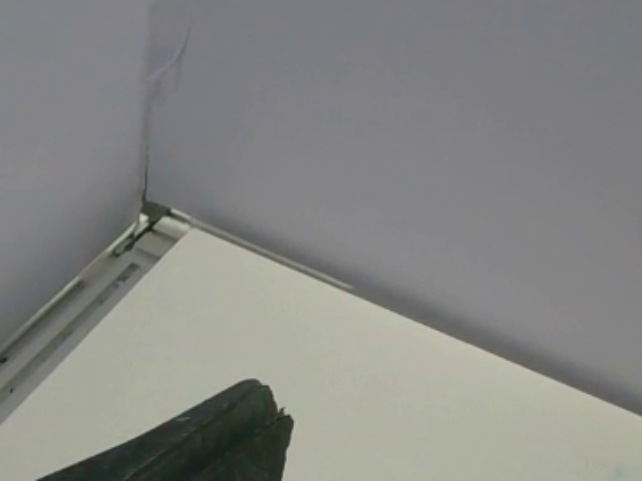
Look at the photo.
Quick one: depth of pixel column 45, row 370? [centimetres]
60 centimetres
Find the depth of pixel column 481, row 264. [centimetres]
65 centimetres
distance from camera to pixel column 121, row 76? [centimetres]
66 centimetres
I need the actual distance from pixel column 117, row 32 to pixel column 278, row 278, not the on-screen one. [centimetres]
23 centimetres
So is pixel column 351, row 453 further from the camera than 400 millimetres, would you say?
yep
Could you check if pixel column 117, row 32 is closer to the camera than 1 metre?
yep
